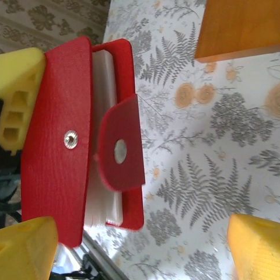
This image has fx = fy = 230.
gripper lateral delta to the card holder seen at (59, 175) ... 44 mm left
